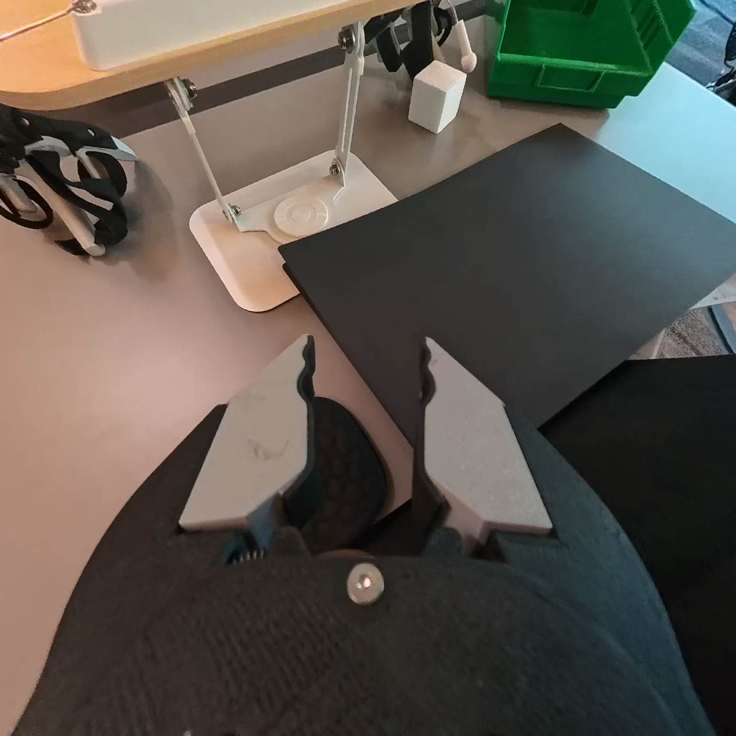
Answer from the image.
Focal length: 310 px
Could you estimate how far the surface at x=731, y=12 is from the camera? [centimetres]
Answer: About 204.1 cm
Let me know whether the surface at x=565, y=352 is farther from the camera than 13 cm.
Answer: Yes
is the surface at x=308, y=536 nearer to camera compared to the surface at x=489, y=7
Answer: Yes
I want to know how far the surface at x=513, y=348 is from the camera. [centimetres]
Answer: About 29.1 cm
